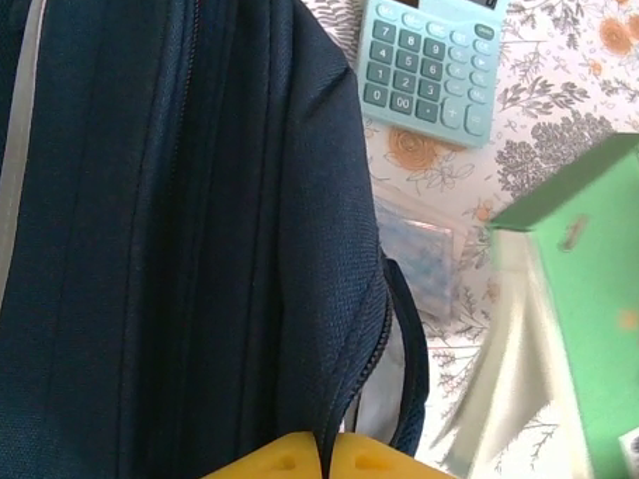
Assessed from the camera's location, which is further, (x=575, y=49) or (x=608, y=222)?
(x=575, y=49)

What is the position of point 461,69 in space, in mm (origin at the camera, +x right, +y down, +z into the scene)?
(111, -133, 434)

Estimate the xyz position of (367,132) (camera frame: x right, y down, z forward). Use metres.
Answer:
(0.035, -0.079, 0.412)

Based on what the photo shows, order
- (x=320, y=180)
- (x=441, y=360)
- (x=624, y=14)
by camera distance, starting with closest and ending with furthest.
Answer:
1. (x=320, y=180)
2. (x=441, y=360)
3. (x=624, y=14)

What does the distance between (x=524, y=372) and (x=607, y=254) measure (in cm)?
5.3

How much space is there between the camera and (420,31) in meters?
0.427

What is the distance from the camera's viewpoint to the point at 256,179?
10.8 centimetres

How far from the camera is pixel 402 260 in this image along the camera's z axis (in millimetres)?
394

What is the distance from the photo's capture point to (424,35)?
1.404 feet

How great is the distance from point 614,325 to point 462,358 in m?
0.219

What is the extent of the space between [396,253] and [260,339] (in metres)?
0.299

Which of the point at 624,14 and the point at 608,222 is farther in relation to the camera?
the point at 624,14

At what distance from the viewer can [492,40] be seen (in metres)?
0.449

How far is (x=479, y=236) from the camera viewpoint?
1.393ft

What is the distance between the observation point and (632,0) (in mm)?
572

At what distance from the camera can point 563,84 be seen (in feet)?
1.647

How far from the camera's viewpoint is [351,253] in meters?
0.093

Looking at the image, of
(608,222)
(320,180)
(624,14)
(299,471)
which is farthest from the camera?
(624,14)

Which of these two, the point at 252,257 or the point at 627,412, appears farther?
the point at 627,412

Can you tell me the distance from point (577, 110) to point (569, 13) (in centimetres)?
10.5

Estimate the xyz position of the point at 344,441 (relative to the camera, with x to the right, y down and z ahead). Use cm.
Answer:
(0.4, 3.2, 8.4)

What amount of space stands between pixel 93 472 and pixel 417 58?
1.261ft
